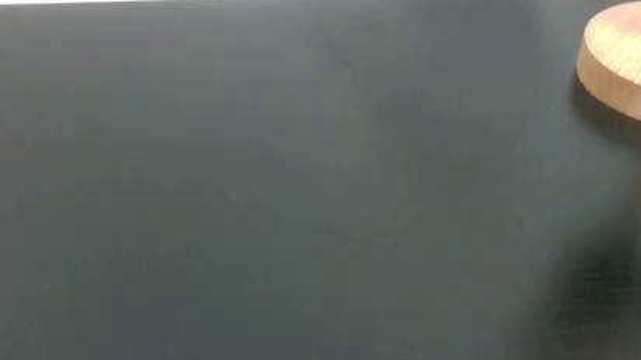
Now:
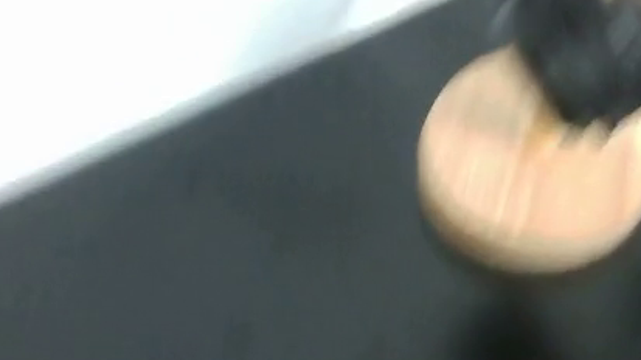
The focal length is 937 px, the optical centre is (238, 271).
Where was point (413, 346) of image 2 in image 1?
[536, 141]
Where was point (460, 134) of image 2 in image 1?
[617, 32]
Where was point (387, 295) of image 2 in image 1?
[522, 111]
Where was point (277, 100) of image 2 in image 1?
out of view
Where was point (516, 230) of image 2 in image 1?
out of view
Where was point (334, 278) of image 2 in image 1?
[478, 94]
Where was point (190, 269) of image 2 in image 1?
[354, 64]
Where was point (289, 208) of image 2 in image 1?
[453, 51]
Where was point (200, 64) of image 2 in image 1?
out of view
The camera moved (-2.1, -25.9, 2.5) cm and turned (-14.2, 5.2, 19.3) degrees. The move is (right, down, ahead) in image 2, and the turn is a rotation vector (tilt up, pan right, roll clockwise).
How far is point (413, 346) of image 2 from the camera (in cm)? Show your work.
Same point in image 1: (536, 141)
Lens distortion: small
Without the rotation = (536, 141) rotated by (14.2, -5.2, -19.3) degrees = (363, -185)
Shift in y = -185 - 346 = -531 px
Pixels from centre = -185 - 271 = -456 px
Depth = (focal length * move down - pixels from centre * move ahead) / shift = (937 * (-25.9) - (-456) * 2.5) / (-531) = (-24268.3 - (-1140)) / (-531) = -23128.3 / (-531) = 43.6 cm
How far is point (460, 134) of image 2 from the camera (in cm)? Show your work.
Same point in image 1: (617, 32)
Lens distortion: small
Without the rotation = (617, 32) rotated by (14.2, -5.2, -19.3) degrees = (412, -335)
Shift in y = -335 - 134 = -469 px
Pixels from centre = -335 - 271 = -606 px
Depth = (focal length * move down - pixels from centre * move ahead) / shift = (937 * (-25.9) - (-606) * 2.5) / (-469) = (-24268.3 - (-1515)) / (-469) = -22753.3 / (-469) = 48.5 cm
